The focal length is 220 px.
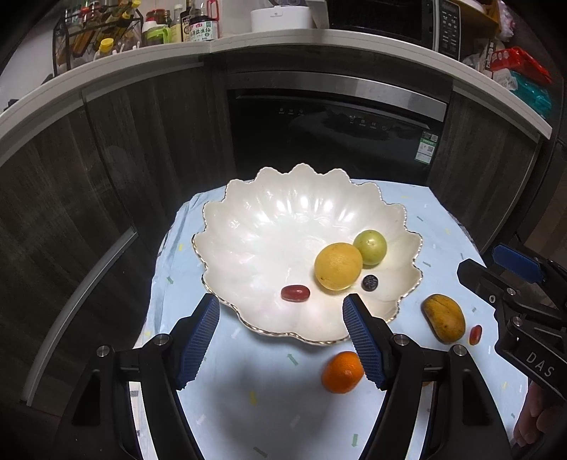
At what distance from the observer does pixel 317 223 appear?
1.129 ft

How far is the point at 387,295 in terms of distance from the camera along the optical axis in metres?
0.223

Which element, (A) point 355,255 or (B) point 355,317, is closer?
(B) point 355,317

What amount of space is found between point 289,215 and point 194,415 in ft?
1.011

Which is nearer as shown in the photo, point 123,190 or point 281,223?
point 281,223

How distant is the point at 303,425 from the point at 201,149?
2.191ft

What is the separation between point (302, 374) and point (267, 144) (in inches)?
23.16

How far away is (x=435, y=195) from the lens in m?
0.483

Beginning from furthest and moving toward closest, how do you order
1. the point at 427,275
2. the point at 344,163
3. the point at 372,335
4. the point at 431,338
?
the point at 344,163
the point at 427,275
the point at 431,338
the point at 372,335

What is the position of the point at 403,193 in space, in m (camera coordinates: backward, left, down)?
(-0.414, -0.268, -0.104)

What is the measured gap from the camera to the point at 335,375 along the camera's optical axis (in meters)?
0.165

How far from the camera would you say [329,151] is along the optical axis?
1.784ft

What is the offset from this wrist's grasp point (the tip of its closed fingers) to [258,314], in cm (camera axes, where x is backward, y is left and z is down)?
(-8.2, 2.2, 4.0)

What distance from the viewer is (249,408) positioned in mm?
168

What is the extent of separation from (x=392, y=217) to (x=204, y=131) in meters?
0.553

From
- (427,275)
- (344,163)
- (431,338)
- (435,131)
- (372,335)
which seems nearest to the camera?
(372,335)

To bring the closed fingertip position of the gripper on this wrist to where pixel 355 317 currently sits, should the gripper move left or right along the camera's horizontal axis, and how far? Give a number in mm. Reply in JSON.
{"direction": "right", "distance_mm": 35}

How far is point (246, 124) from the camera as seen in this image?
57.1cm

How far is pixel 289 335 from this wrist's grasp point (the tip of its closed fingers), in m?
0.064

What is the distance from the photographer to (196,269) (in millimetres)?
282

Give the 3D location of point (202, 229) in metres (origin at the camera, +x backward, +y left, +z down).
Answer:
(-0.335, 0.126, -0.018)

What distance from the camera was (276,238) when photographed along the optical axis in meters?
0.322

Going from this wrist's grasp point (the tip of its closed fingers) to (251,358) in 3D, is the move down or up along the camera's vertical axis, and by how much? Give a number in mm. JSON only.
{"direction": "down", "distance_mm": 92}

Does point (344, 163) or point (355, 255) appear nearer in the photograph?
point (355, 255)

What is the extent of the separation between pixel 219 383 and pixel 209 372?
0.016 m

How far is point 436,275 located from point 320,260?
0.666 feet

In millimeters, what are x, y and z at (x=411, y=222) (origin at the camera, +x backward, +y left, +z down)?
(-356, -245, -35)
